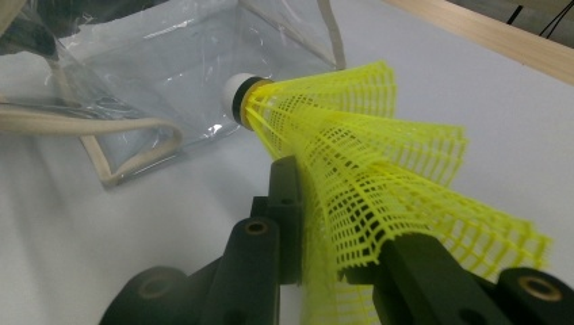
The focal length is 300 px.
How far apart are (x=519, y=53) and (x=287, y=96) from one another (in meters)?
0.350

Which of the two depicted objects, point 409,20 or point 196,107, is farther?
point 409,20

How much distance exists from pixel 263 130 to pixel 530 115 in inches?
9.82

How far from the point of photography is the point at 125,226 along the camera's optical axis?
0.692 feet

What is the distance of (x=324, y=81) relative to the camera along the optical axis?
0.459ft

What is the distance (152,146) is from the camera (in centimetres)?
24.2

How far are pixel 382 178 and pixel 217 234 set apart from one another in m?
0.148

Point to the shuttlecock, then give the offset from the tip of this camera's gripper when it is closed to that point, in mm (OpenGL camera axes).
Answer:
[366,163], offset (16, 6, 22)

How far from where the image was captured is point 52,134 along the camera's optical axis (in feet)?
0.479

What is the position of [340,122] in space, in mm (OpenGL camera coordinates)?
(21, 15, -113)

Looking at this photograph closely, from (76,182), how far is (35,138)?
78 millimetres

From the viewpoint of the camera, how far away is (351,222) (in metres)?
0.075

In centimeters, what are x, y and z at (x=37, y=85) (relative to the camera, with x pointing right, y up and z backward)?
(-27.1, 8.3, -31.7)

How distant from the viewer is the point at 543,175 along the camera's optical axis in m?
0.215

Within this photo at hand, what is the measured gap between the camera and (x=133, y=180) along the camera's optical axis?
0.235m

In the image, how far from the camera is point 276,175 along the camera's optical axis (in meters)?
0.092

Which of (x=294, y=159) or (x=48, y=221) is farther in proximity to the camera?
(x=48, y=221)

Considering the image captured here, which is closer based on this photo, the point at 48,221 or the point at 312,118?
the point at 312,118
